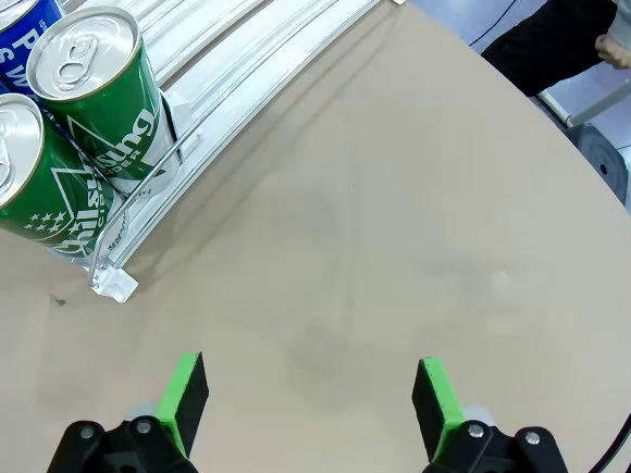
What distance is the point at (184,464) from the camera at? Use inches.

3.0 in

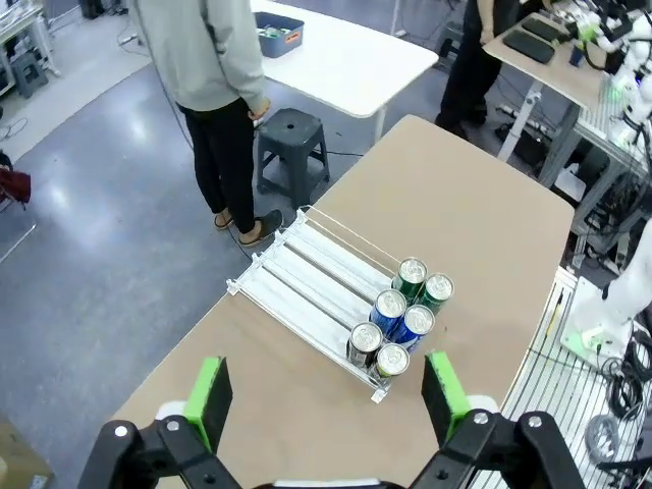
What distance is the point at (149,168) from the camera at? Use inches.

83.5 in

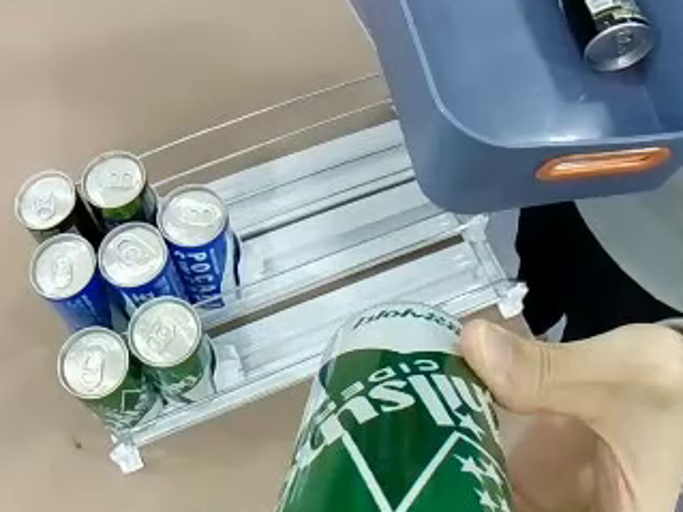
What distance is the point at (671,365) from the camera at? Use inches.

9.1 in

